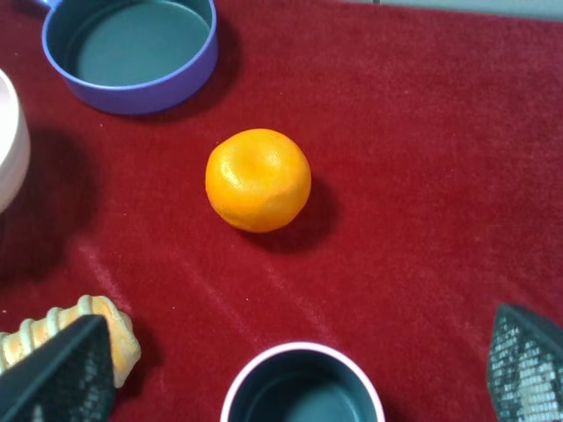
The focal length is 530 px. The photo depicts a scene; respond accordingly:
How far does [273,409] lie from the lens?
13.12 inches

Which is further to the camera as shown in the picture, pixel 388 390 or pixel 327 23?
pixel 327 23

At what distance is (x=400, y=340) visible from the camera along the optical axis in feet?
1.166

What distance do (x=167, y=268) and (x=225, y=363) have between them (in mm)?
80

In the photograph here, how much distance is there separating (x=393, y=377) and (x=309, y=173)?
145mm

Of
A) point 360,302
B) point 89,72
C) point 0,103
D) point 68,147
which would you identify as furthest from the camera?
point 89,72

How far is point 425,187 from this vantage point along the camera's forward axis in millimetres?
410

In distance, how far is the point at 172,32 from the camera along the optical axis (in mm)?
487

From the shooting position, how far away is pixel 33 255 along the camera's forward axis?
1.266 ft

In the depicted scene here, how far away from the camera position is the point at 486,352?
1.152 ft

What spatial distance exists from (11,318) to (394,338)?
0.257m

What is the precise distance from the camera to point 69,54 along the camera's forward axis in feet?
1.544

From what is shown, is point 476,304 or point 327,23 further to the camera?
point 327,23

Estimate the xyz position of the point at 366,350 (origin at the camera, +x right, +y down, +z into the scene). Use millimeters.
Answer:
(54, 91, 353)

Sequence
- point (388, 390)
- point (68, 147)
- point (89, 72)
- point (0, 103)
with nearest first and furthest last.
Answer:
point (388, 390)
point (0, 103)
point (68, 147)
point (89, 72)

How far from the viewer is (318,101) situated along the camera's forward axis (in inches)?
17.74

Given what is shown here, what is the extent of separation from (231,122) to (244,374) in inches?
8.68

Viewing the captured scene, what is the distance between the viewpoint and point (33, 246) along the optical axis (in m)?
0.389

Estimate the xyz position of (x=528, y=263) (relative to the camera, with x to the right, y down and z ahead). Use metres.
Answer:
(0.172, 0.036, 0.380)

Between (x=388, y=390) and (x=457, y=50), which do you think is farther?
(x=457, y=50)

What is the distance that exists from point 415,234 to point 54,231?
10.39 inches

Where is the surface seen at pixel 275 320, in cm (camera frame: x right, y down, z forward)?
(-0.5, 7.4, 36.2)

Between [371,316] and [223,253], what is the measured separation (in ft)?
0.369
